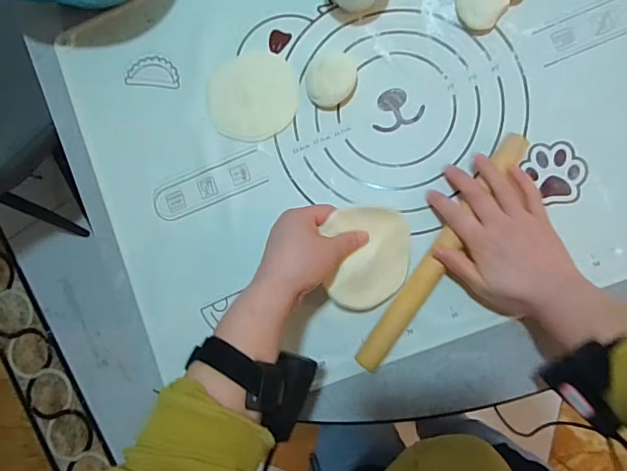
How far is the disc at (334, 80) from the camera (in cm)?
50.4
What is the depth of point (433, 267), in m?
0.468
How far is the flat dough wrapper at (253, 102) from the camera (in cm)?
52.6
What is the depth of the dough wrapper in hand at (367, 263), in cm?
46.8
